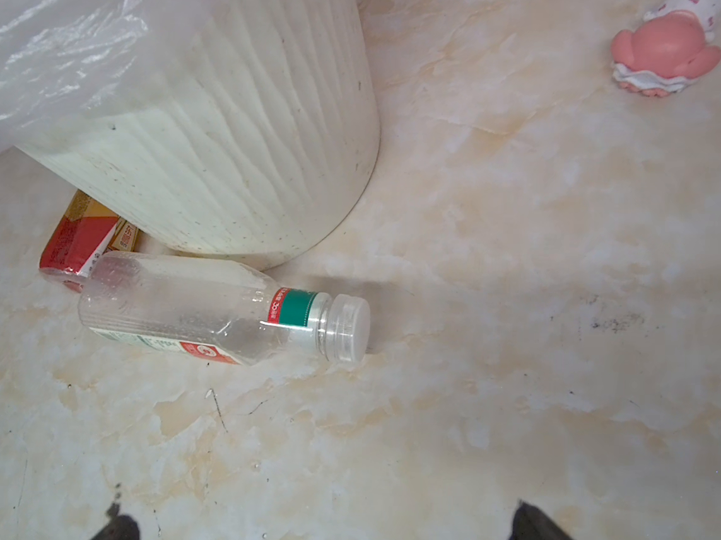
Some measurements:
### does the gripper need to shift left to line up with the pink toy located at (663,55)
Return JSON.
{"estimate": false}

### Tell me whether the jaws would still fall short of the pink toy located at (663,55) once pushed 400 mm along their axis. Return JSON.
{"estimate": false}

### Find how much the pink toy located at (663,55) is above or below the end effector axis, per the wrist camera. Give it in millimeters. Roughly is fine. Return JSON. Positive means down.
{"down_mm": -95}

